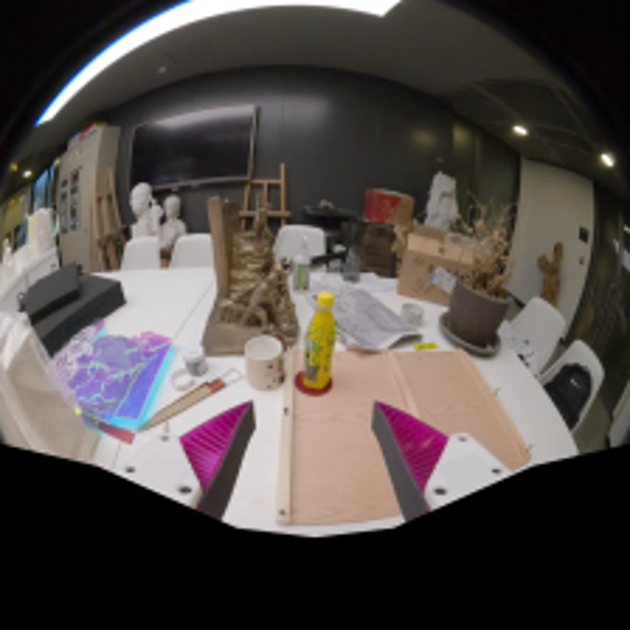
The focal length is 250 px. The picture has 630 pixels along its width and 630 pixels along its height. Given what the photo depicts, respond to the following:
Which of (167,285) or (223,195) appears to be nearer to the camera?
(167,285)

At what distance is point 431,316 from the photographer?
0.924 m

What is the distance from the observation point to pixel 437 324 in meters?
0.867

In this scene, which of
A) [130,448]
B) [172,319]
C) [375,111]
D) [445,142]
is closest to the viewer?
[130,448]

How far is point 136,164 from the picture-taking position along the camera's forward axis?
69.20 inches

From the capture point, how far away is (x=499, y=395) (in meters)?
0.538

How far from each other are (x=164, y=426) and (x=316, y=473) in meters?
0.324

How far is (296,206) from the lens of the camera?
240.1 cm

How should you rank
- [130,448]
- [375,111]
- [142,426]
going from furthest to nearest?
[375,111], [142,426], [130,448]

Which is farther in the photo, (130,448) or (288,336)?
(288,336)

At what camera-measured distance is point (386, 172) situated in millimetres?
2317

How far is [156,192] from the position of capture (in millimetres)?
2061

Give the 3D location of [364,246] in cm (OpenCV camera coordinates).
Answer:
(45.5, -63.6, 221.0)

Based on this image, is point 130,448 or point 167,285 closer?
point 130,448

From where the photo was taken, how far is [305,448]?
1.358 ft

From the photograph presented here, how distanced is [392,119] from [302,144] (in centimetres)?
110.2

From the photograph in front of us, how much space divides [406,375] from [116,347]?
827mm

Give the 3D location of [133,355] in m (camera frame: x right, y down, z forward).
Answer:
(-0.484, 0.111, 0.513)

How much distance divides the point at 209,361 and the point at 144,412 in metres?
0.239

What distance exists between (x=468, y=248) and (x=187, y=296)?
125.4 cm

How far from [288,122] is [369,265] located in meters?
1.752

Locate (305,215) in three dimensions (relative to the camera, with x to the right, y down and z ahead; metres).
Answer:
(-0.108, -1.042, 2.445)

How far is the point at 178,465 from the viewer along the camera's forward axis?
0.245 ft
